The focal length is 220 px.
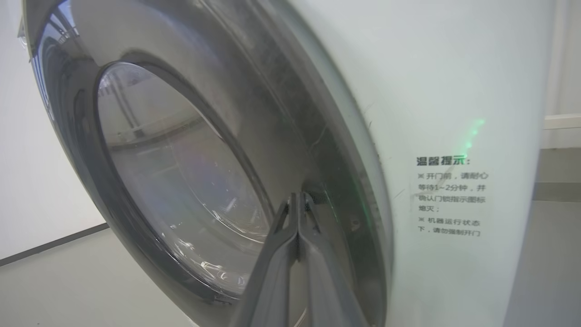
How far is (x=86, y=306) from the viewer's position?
72.6cm

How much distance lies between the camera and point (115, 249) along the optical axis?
39.42 inches

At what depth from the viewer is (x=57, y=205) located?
1.05m

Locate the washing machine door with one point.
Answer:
(181, 181)

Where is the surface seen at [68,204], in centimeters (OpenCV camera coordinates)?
(-112.6, 21.4, 108.7)

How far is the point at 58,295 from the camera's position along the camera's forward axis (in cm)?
80.5

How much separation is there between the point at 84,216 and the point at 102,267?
410mm

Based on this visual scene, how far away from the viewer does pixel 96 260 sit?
965 millimetres

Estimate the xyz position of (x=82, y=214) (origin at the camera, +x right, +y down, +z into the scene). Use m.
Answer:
(-1.090, 0.277, 1.131)

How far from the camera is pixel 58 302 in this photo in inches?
30.47

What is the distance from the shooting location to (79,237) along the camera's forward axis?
1.17 metres

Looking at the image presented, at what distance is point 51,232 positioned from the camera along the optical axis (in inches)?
43.22
